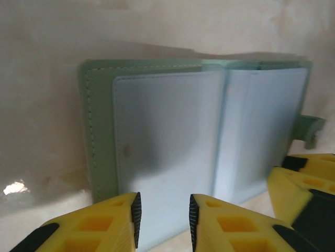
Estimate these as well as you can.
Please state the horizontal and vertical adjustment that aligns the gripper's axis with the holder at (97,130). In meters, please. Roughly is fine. left by 0.03 meters, up by 0.03 meters
